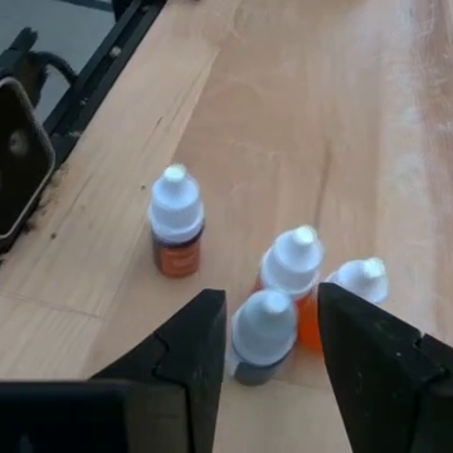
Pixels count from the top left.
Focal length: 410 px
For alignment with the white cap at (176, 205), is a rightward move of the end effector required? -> No
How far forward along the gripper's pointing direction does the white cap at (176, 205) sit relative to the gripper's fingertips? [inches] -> 0.8 in along the approach axis.
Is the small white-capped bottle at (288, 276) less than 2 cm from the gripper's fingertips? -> Yes
